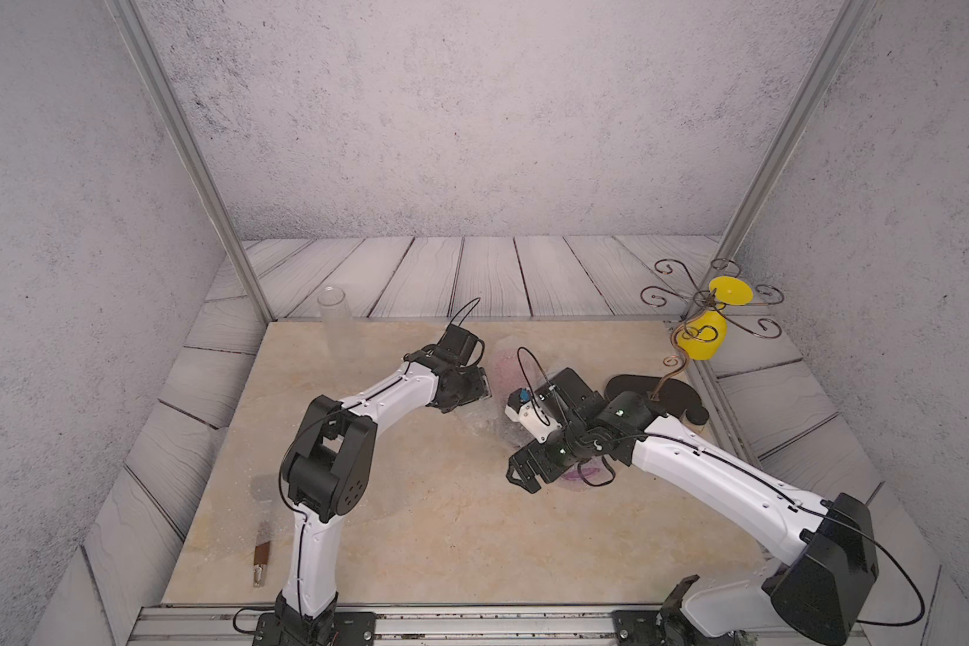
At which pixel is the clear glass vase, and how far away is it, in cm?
(336, 316), 102.4 cm
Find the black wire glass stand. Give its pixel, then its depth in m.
(704, 313), 0.842 m
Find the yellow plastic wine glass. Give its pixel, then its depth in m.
(701, 339), 0.747 m
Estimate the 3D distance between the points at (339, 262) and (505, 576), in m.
0.81
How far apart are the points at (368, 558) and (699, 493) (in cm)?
60.0
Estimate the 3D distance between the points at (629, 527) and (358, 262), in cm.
86.0
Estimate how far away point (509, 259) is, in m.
1.13
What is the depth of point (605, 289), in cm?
120.6
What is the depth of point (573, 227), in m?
1.07
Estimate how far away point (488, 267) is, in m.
1.15
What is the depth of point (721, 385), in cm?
114.6
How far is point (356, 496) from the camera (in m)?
0.57
